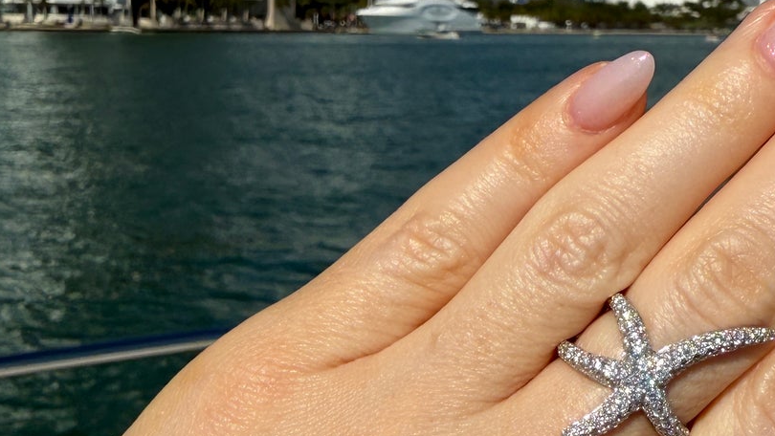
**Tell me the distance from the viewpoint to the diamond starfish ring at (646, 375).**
Somewhere near 0.204 m.

